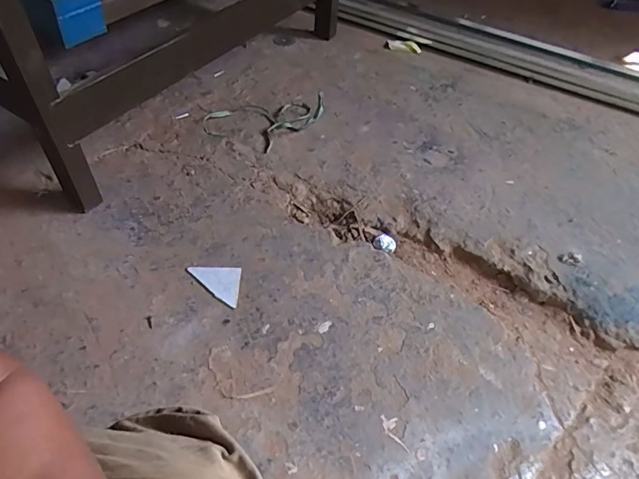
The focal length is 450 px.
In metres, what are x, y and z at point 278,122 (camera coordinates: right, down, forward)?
(-0.111, -0.313, 1.180)

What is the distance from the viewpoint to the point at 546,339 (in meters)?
0.83

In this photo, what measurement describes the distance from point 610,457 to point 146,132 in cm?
118.8

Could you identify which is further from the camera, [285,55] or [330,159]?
[285,55]

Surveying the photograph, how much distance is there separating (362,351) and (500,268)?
0.35 m

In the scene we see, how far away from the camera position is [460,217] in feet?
3.20

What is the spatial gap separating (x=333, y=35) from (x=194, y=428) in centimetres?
148.9

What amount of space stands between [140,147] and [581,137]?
3.828 feet

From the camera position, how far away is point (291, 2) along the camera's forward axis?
1.18 meters

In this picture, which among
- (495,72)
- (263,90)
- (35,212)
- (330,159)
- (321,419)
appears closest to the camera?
(321,419)

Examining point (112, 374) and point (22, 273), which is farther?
point (22, 273)

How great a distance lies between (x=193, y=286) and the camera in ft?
2.78

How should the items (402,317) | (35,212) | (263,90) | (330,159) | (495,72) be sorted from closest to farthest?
(402,317), (35,212), (330,159), (263,90), (495,72)

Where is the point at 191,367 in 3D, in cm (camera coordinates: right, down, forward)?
(-21.2, 21.2, 73.8)

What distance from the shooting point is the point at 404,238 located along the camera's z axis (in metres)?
0.97

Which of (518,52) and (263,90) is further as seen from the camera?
(518,52)

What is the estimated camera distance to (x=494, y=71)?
1442 mm

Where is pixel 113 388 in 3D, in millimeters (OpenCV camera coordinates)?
(-325, 235, 700)

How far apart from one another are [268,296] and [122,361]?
10.59 inches

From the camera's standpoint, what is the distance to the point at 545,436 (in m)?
0.71

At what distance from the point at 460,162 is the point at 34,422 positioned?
3.425 feet

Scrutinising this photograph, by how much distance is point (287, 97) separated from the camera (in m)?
1.29

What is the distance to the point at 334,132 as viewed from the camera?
46.00 inches
